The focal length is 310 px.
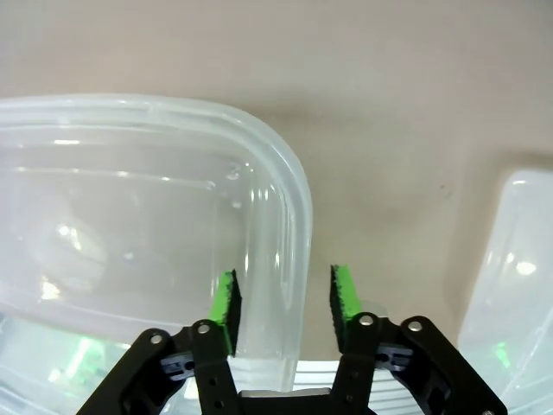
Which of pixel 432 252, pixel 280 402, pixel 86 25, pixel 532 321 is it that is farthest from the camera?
pixel 532 321

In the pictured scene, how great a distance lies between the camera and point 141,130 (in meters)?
0.172

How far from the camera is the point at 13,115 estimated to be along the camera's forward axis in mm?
163

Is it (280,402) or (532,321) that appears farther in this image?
(532,321)

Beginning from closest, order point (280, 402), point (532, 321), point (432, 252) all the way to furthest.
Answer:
point (280, 402) → point (432, 252) → point (532, 321)

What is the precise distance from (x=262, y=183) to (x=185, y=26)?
0.105 meters

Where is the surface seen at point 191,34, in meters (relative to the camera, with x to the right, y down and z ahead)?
(-0.049, -0.104, 0.156)

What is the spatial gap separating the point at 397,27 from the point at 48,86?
22.9cm

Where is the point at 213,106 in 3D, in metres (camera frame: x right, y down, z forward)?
(-0.036, -0.062, 0.171)

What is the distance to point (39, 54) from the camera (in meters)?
0.154

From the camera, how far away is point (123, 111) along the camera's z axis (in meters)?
0.168

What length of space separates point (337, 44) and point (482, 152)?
121mm

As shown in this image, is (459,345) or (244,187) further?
(459,345)

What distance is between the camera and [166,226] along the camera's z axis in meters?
0.194

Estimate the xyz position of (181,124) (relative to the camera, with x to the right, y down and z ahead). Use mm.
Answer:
(-56, -52, 172)

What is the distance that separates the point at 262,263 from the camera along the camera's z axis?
0.200 metres

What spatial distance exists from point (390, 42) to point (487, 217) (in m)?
0.141

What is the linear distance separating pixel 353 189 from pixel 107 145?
158 millimetres

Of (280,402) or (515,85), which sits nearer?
(280,402)

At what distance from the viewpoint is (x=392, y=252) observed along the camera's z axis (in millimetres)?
204

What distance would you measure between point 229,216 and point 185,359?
107mm

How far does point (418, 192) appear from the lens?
0.190 metres

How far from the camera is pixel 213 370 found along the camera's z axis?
84mm
